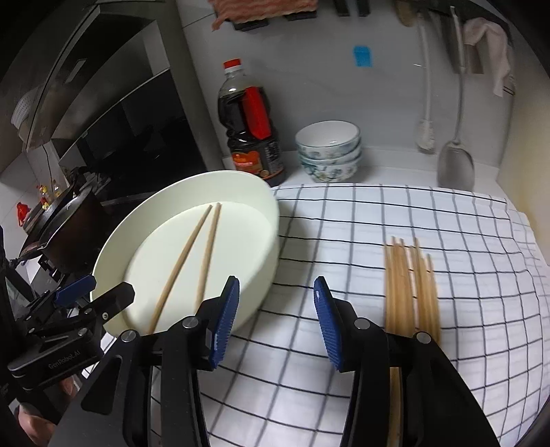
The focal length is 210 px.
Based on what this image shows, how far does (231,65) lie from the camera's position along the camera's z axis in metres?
0.267

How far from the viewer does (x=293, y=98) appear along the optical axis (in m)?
0.363

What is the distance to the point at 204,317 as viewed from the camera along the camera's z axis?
8.1cm

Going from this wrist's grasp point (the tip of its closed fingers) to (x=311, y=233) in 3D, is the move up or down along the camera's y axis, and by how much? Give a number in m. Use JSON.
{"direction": "up", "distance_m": 0.039}

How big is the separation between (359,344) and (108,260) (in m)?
0.356

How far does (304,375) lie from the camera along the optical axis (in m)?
0.170

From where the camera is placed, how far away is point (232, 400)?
15.9 cm

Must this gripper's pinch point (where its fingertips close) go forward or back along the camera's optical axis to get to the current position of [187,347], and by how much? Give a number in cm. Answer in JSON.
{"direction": "back", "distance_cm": 6.7}

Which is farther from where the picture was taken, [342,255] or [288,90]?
[288,90]

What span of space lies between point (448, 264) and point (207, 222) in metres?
0.368

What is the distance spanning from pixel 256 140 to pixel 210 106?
0.605 ft

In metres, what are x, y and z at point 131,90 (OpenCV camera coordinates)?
(-0.326, -0.327, 0.308)

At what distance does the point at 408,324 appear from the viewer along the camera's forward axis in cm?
17.7

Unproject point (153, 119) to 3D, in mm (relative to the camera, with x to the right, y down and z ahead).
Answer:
(-275, -257, 363)

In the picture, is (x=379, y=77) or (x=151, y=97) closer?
(x=379, y=77)

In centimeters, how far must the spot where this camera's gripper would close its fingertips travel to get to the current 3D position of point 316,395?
12.2

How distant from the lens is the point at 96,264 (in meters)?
0.229

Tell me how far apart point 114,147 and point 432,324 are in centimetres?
78.1

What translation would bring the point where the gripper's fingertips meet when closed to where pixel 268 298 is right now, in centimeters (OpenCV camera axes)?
(-1.0, 3.9, 11.3)

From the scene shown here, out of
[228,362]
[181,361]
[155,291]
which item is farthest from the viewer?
[155,291]

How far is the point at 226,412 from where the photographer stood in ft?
0.488

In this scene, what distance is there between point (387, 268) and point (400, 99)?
32.6 cm

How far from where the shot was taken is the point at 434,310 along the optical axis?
17.7 cm

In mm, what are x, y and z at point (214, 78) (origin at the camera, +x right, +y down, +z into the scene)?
(-134, -341, 354)

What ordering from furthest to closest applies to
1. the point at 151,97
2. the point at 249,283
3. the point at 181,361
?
the point at 151,97, the point at 249,283, the point at 181,361

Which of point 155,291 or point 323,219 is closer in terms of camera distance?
point 155,291

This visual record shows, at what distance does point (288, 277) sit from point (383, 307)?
12.0 centimetres
